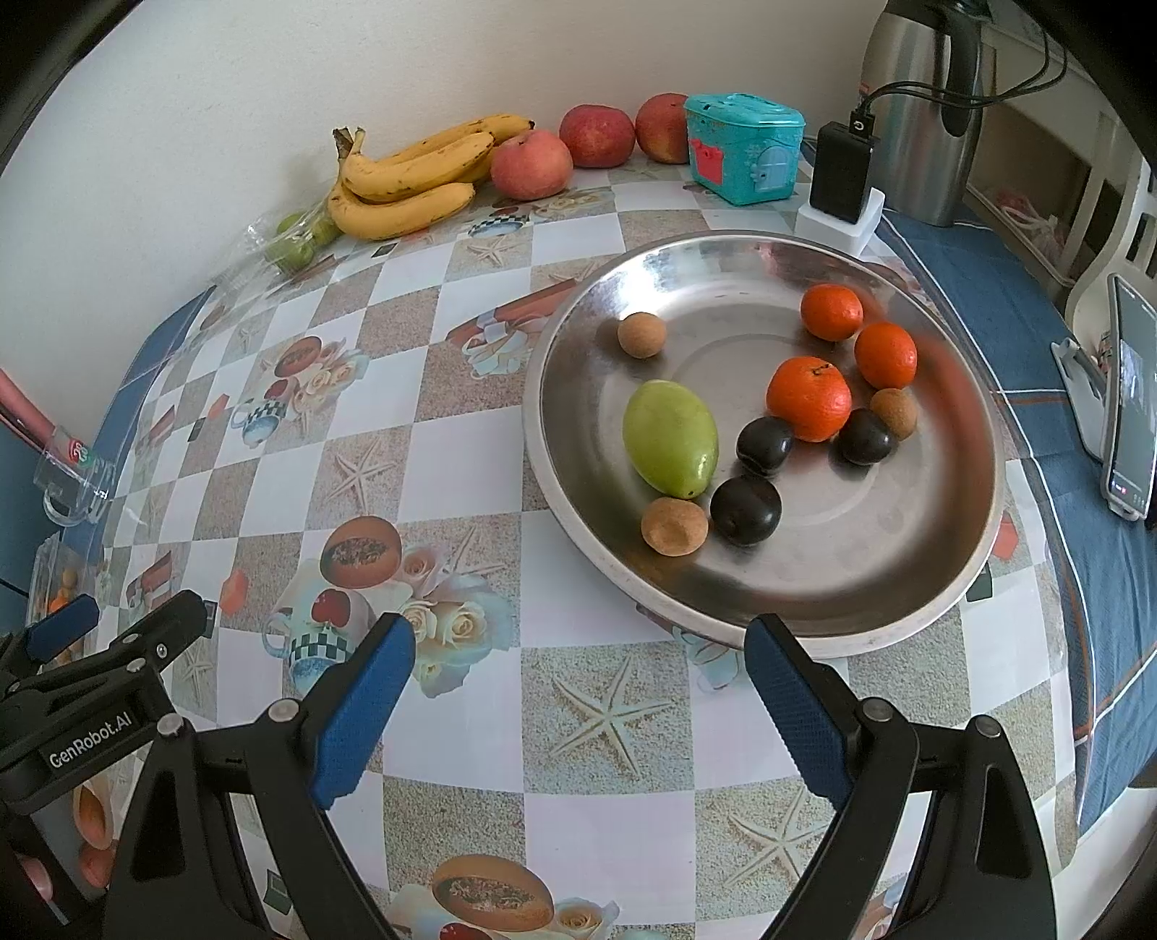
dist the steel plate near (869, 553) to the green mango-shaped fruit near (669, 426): 4.2in
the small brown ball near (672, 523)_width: 1.0in
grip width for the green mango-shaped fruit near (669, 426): 1.5in
